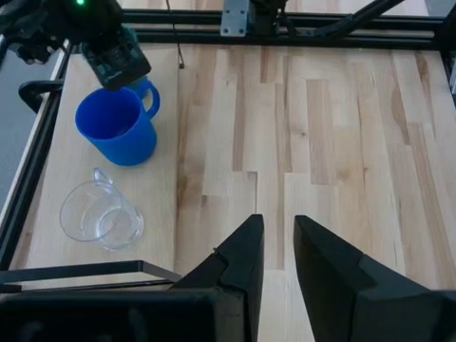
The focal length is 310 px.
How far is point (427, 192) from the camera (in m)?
0.498
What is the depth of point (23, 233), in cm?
46.8
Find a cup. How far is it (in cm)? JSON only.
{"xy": [100, 218], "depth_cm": 43.1}
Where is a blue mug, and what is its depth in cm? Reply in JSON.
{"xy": [112, 117], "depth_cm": 45.3}
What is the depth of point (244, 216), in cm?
48.1
